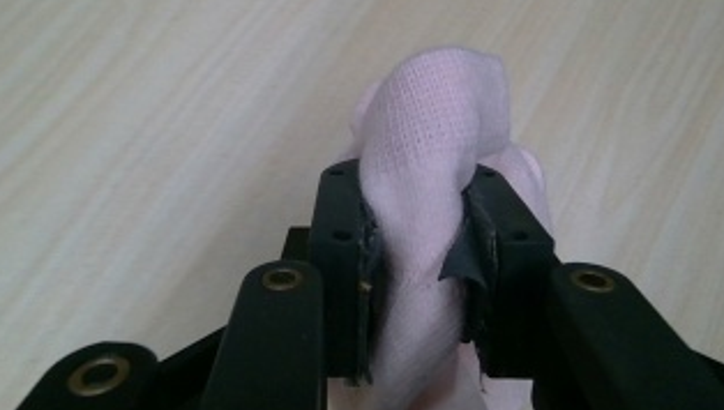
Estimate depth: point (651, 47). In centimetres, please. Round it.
22 centimetres
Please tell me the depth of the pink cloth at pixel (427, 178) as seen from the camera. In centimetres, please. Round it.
9 centimetres
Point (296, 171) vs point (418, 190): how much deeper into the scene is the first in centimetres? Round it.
10 centimetres
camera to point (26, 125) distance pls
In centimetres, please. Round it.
18 centimetres
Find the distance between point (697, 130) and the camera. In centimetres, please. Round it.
21 centimetres
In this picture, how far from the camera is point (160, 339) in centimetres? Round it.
17 centimetres
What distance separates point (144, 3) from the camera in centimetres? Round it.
20 centimetres
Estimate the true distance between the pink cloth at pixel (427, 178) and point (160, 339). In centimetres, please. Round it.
12 centimetres
